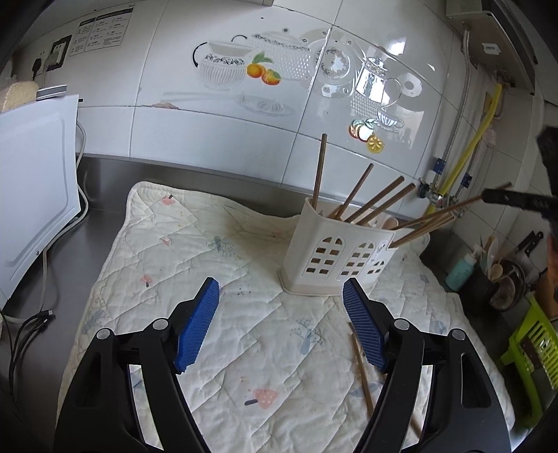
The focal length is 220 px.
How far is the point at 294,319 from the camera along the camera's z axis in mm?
289

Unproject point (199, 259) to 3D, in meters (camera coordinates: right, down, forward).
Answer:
(-0.136, 0.057, 0.336)

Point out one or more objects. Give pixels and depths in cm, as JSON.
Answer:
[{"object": "quilted mat", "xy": [243, 313], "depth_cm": 27.4}]

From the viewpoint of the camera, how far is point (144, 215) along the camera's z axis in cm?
36.5

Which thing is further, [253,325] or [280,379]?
[253,325]

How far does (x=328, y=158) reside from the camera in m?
0.425

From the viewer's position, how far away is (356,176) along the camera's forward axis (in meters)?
0.456

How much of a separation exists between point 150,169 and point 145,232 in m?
0.124

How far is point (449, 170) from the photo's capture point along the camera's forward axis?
479 millimetres

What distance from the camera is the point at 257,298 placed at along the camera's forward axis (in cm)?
30.6

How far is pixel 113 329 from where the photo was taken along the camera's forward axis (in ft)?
0.577

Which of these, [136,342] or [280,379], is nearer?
[136,342]

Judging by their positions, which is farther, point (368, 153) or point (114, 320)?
point (368, 153)

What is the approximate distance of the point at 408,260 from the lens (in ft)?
1.817

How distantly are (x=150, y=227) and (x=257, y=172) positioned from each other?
0.789ft

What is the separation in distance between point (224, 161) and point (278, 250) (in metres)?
0.206

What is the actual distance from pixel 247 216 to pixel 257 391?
0.307 metres

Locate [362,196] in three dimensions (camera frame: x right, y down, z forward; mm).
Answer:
(192, -70, 484)
